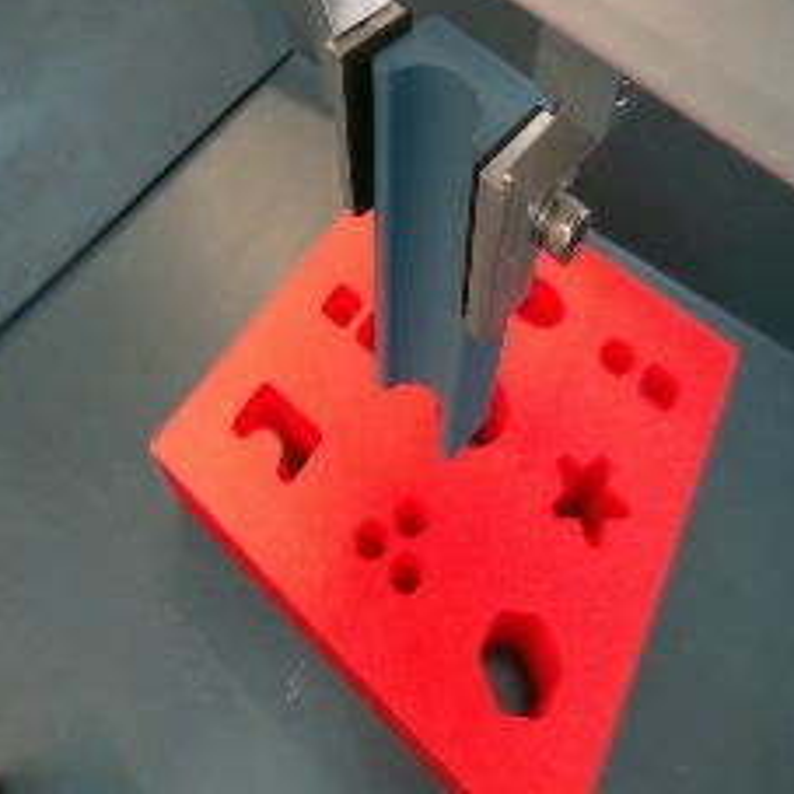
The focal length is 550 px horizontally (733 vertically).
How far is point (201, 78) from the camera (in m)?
0.44
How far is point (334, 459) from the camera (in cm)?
27.3
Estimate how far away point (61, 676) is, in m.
0.27
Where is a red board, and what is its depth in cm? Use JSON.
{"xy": [543, 554], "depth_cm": 25.6}
